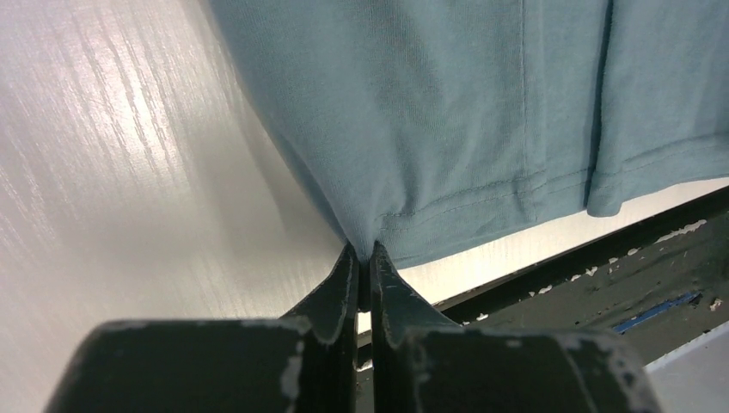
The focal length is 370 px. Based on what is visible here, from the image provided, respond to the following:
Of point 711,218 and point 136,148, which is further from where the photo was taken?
point 711,218

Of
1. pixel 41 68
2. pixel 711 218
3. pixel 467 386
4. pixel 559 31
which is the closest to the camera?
pixel 467 386

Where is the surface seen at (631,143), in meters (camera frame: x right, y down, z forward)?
(0.128, -0.032, 0.182)

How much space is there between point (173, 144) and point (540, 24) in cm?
14.0

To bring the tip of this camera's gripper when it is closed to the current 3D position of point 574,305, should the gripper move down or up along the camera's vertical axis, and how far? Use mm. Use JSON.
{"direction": "down", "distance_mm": 40}

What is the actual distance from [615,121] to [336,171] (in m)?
0.13

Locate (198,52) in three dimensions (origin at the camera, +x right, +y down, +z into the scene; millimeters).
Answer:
(-51, -46, 109)

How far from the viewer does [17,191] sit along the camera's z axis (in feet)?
0.35

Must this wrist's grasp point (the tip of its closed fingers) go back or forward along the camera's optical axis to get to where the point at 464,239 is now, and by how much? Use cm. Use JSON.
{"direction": "forward", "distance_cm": 2.1}

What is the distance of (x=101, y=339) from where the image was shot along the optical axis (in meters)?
0.03

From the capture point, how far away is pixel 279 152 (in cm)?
13.0

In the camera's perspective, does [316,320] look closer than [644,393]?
No

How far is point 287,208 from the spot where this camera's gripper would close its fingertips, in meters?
0.04

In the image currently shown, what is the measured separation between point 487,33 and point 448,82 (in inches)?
0.92

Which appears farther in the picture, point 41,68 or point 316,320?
point 41,68

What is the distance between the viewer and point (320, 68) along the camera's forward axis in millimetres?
123

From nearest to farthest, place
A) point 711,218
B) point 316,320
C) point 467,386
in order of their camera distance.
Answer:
point 467,386 < point 316,320 < point 711,218

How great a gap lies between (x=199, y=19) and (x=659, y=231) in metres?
0.27

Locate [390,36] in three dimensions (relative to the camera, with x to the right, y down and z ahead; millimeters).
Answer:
(7, -59, 128)

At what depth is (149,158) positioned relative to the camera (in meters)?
0.12

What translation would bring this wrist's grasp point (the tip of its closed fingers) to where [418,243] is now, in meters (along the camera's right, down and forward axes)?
(0.023, -0.003, 0.013)

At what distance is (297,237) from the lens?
0.14m

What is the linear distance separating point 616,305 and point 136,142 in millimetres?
276

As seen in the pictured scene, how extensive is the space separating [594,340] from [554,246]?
0.18 metres

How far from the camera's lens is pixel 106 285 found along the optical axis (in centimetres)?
12.5

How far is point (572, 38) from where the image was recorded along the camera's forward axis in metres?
0.15

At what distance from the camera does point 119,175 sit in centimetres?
11.4
